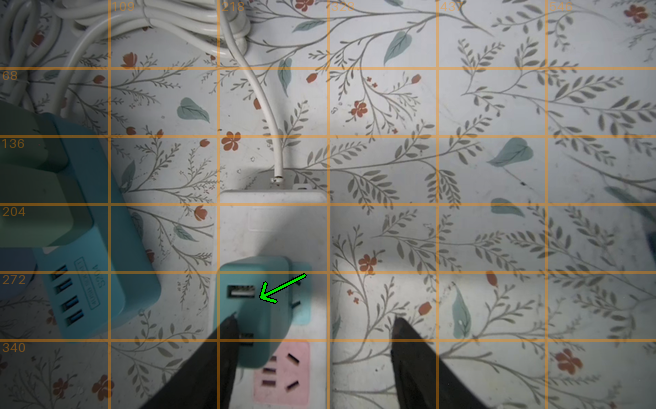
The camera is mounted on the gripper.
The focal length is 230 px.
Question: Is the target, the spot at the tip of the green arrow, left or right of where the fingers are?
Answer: left

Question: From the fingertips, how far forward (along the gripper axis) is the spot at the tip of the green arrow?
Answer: 0.8 centimetres

